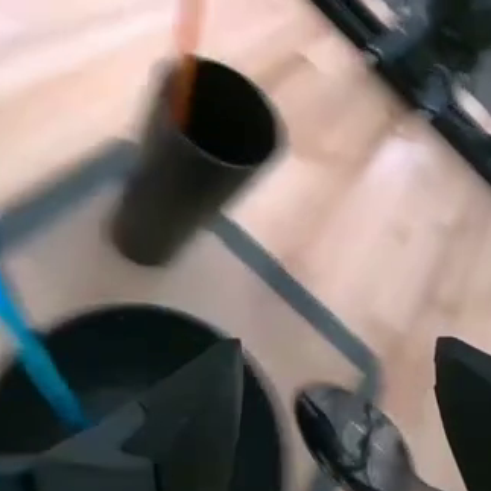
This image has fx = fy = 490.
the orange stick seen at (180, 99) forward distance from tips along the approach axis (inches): 7.7
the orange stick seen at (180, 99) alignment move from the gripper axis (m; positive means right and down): -0.077, -0.056
